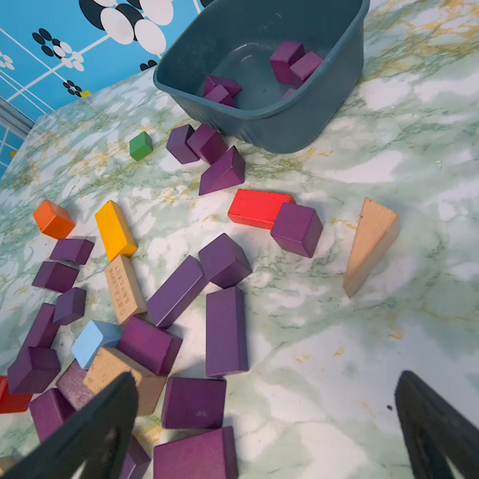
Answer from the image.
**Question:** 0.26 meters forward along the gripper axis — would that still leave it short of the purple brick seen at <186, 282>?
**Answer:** No.

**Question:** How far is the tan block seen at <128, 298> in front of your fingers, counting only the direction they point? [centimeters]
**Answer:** About 14.4 centimeters, forward only.

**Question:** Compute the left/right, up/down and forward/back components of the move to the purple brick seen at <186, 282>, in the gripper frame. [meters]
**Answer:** It's 0.067 meters to the left, 0.057 meters down and 0.136 meters forward in the gripper's frame.

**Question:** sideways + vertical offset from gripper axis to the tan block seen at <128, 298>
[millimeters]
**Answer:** To center the tan block seen at <128, 298> on the tool axis, the gripper moves 130 millimeters to the left and 81 millimeters down.

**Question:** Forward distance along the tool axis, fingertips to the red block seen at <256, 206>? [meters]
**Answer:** The red block seen at <256, 206>: 0.169 meters.

